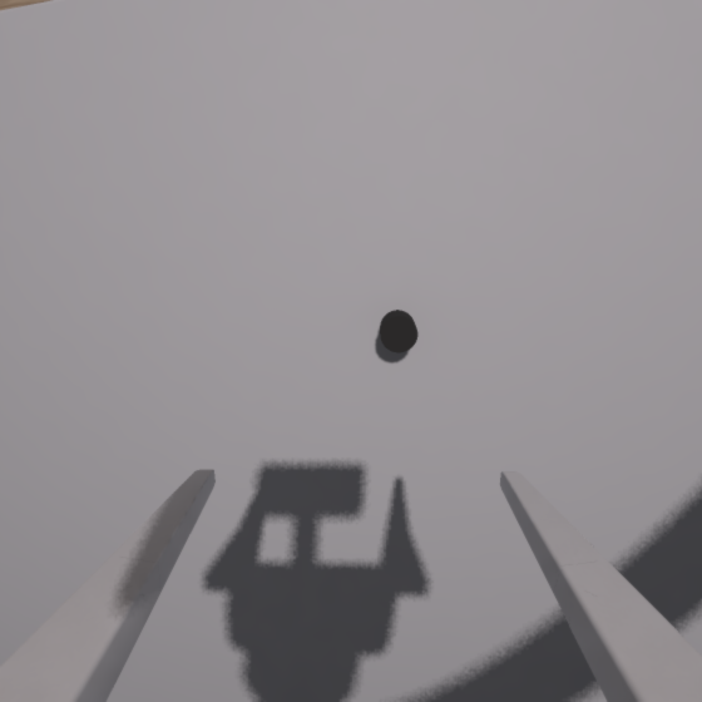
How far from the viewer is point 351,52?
20.1 cm

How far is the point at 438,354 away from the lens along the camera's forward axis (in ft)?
0.773

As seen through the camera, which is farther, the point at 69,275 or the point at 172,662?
the point at 172,662

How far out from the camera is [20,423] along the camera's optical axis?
262 millimetres

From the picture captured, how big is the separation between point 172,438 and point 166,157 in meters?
0.155

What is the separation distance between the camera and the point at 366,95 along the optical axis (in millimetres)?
206

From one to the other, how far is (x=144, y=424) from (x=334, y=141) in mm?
190

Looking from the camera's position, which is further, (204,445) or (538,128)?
(204,445)

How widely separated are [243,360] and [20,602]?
242 millimetres

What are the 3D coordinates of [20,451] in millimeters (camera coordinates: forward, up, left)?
(267, -62, 203)

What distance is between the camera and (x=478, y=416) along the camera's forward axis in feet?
0.798

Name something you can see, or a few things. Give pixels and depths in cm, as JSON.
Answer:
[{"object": "cap", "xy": [398, 331], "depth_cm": 21.5}]

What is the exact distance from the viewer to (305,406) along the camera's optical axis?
248 mm

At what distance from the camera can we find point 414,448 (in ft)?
0.822

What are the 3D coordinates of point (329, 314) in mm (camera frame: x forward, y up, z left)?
(234, 20, 12)

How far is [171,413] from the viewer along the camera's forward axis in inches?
10.01

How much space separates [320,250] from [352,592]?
0.215 meters

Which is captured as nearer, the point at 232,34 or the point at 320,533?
the point at 232,34
